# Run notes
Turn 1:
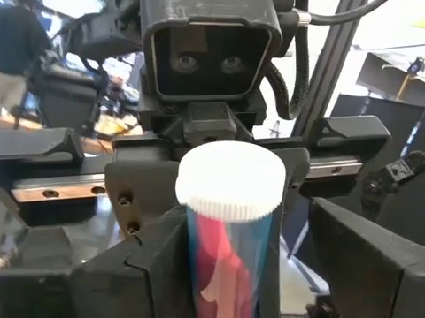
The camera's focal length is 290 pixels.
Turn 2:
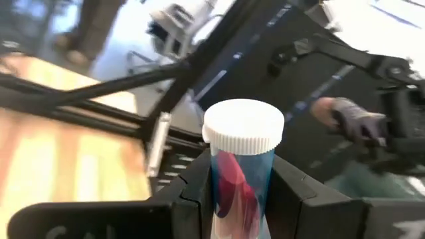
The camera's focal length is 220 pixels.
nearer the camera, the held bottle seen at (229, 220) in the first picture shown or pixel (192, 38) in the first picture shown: held bottle seen at (229, 220) in the first picture shown
